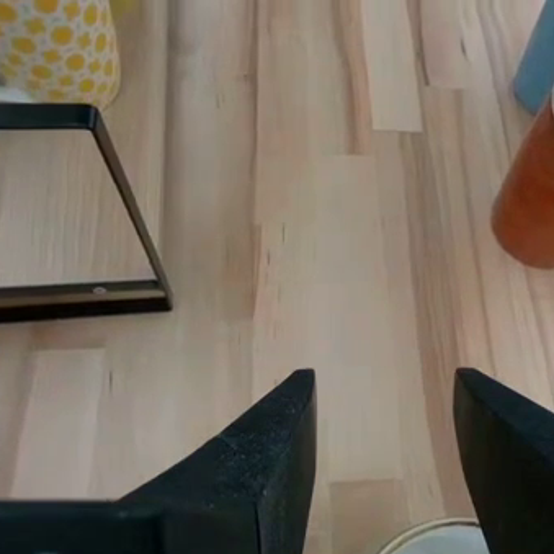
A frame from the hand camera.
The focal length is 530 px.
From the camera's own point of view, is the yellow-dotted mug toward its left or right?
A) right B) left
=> B
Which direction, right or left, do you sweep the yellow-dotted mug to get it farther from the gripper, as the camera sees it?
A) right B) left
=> B
